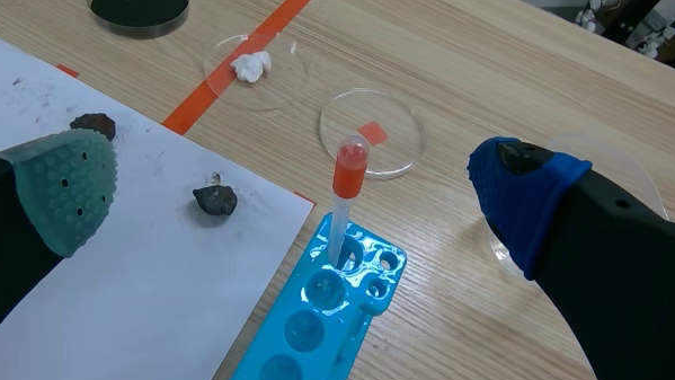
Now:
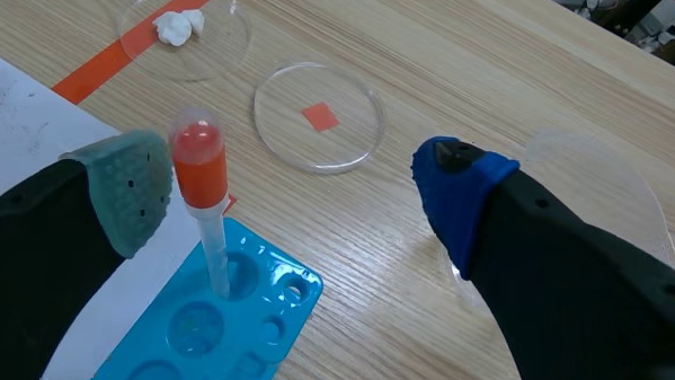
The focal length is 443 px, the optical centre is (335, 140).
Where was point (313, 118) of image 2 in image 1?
[368, 135]
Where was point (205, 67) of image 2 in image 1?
[276, 98]
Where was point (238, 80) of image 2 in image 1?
[303, 107]
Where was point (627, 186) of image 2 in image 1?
[634, 175]
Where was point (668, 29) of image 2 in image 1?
[672, 24]
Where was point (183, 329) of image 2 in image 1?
[315, 291]
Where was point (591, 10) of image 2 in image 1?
[594, 11]
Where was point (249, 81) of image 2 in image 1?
[312, 107]
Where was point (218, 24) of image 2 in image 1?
[280, 61]
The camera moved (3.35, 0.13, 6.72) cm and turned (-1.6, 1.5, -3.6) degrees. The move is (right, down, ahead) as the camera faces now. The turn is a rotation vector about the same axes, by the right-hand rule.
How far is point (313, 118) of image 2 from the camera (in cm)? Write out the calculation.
In image 1: (368, 135)
Lens distortion: small
With the camera's turn undone = (368, 135) rotated by (1.6, -1.5, 3.6) degrees = (357, 124)
Shift in x = 357 − 313 = 44 px
Pixels from centre = 357 − 335 = 22 px
Depth = (focal length × move right − pixels from centre × move ahead) / shift = (443 × 3.35 − 22 × 6.72) / 44 = (1484.05 − 147.84) / 44 = 1336.21 / 44 = 30.4 cm
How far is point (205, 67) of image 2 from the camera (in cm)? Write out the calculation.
In image 1: (276, 98)
Lens distortion: small
With the camera's turn undone = (276, 98) rotated by (1.6, -1.5, 3.6) degrees = (267, 81)
Shift in x = 267 − 205 = 62 px
Pixels from centre = 267 − 335 = -68 px
Depth = (focal length × move right − pixels from centre × move ahead) / shift = (443 × 3.35 − (-68) × 6.72) / 62 = (1484.05 − (-456.96)) / 62 = 1941.01 / 62 = 31.3 cm
